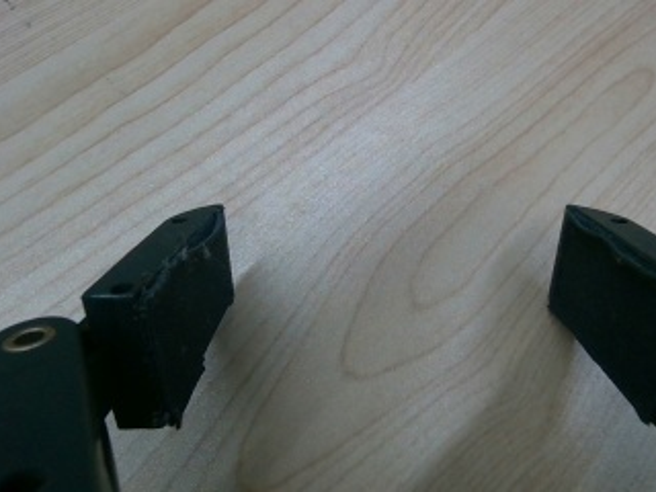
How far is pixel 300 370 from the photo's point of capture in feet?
0.314

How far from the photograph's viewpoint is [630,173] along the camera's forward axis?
11.1 cm

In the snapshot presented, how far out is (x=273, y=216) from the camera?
0.368 ft

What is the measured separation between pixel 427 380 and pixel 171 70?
11.3 cm

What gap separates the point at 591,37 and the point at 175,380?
0.149 m

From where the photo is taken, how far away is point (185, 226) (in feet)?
0.265

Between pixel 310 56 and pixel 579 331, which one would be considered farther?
pixel 310 56

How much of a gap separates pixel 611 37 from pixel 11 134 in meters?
0.178

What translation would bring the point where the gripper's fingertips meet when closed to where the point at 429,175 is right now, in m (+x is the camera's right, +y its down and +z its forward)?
(0.008, -0.020, 0.004)

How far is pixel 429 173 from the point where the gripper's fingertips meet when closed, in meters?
0.023

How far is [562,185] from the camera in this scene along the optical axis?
0.111m

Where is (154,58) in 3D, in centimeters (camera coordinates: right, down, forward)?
(-5.2, -5.6, 13.8)

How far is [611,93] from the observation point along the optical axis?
12.3cm

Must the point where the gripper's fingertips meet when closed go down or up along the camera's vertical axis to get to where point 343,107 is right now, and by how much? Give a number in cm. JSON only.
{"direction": "up", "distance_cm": 4.1}

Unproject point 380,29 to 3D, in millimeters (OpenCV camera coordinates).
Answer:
(17, -68, 138)

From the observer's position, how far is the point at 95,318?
6.3 centimetres

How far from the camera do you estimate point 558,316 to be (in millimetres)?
96

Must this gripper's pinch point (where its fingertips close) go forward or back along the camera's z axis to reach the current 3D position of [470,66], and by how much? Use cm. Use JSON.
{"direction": "forward", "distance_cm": 1.9}

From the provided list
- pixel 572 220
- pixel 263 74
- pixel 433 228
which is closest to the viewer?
pixel 572 220

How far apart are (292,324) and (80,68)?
10.3 cm

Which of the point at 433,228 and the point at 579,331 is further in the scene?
the point at 433,228

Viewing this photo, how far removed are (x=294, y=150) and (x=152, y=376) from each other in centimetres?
7.2

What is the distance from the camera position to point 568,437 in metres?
0.086

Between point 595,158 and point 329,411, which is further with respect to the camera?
point 595,158

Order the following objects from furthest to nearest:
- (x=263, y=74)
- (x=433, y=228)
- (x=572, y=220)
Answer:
(x=263, y=74), (x=433, y=228), (x=572, y=220)

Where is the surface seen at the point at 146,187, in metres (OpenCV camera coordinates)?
(-0.046, -0.015, 0.118)

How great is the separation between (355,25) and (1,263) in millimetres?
117
